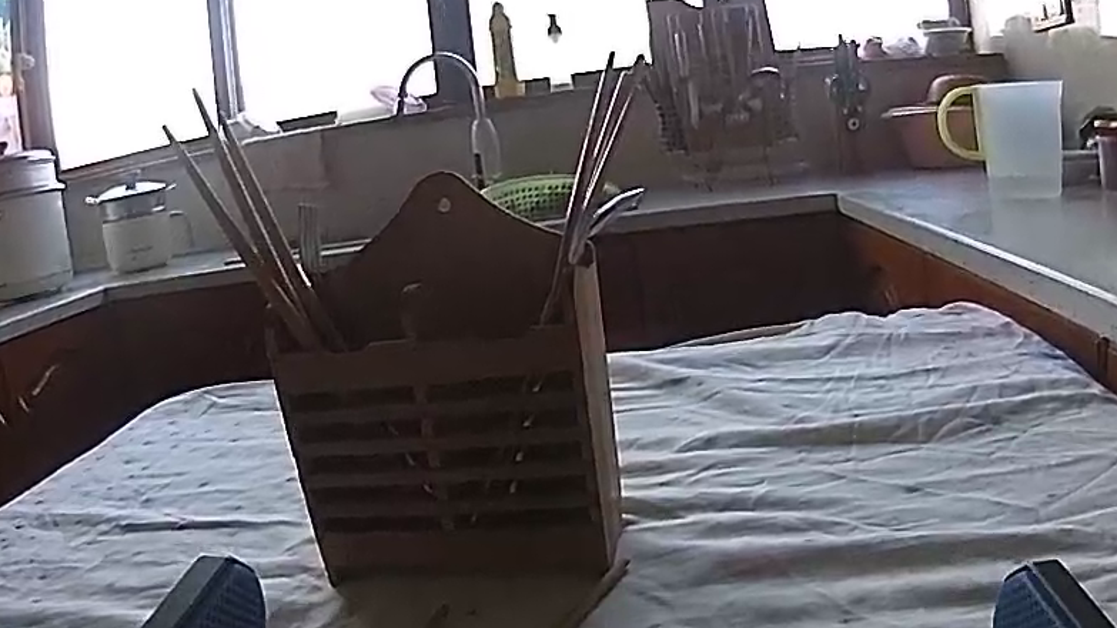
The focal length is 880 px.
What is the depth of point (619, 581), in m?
0.381
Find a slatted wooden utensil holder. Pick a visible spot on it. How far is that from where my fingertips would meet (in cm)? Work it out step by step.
Where the fingertips would meet: at (629, 550), depth ≈ 12.9 cm
Slatted wooden utensil holder: at (458, 438), depth ≈ 38.1 cm
Forward = object depth - fingertip depth = 38.1 - 12.9 = 25.2 cm
Right of the fingertips ≈ -7.3 cm
Down from the fingertips ≈ 2.1 cm
Total distance = √(forward² + right² + down²) = √(25.2² + (-7.3)² + 2.1²) = 26.3 cm
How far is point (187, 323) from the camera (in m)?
1.556
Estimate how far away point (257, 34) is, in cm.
219.0
